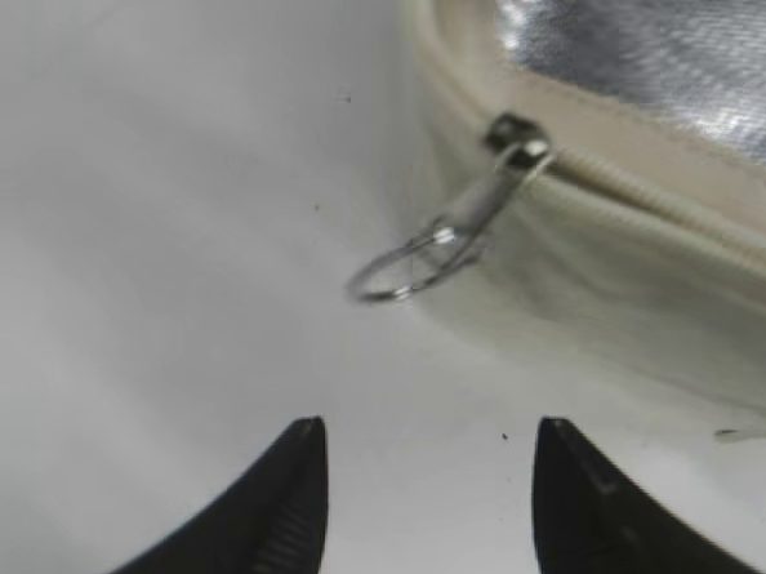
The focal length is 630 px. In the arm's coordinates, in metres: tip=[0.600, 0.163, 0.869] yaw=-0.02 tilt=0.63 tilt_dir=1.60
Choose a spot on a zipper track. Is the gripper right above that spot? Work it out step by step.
Zipper track: pixel (672, 213)
Spot straight below the gripper: (432, 468)
Error right in the picture ≈ 0.042 m
Error up in the picture ≈ 0.044 m
Picture right, in the arm's axes = (cos(yaw), sin(yaw)) = (cos(-0.02), sin(-0.02)) = (1.000, -0.020)
Picture up, in the arm's axes = (-sin(yaw), cos(yaw)) = (0.020, 1.000)
Move = error right · picture right + error up · picture up = 0.042 · (1.000, -0.020) + 0.044 · (0.020, 1.000) = (0.043, 0.043) m
New position = tip + move = (0.600, 0.163) + (0.043, 0.043) = (0.643, 0.206) m
Length of the move = √(0.043² + 0.043²) = 0.061 m
Lined up (within 0.02 m)? 0.061 ≥ 0.02, so no
